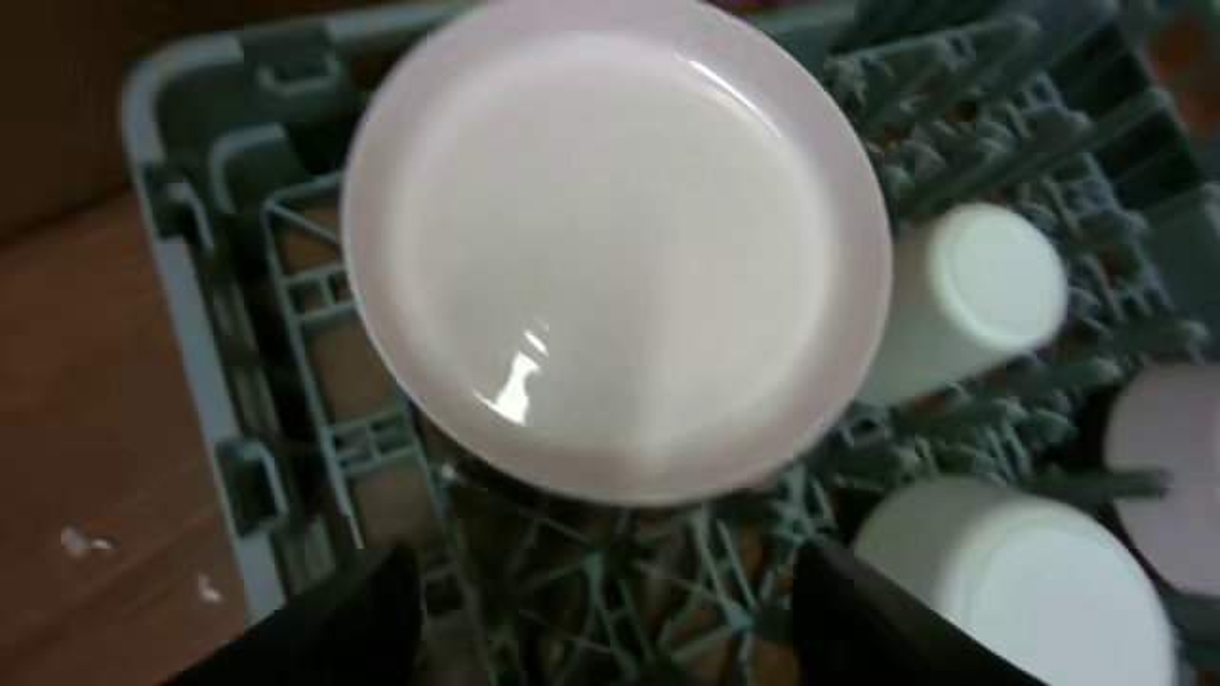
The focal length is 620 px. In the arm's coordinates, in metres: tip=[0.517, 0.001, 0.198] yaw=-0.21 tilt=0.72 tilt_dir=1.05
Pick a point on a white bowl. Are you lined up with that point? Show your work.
White bowl: pixel (1005, 561)
Going straight down, the gripper lands at: (497, 520)
Gap right in the picture ≈ 0.171 m
Gap up in the picture ≈ -0.012 m
Picture right, in the arm's axes = (cos(yaw), sin(yaw)) = (cos(-0.21), sin(-0.21)) = (0.978, -0.208)
Picture up, in the arm's axes = (-sin(yaw), cos(yaw)) = (0.208, 0.978)
Move = gap right × picture right + gap up × picture up = 0.171 × (0.978, -0.208) + (-0.012) × (0.208, 0.978) = (0.165, -0.047) m
Target = tip + move = (0.517, 0.001) + (0.165, -0.047) = (0.682, -0.046) m
Length of the move = √(0.165² + (-0.047)²) = 0.172 m
Lined up (within 0.02 m)? 0.172 ≥ 0.02, so no
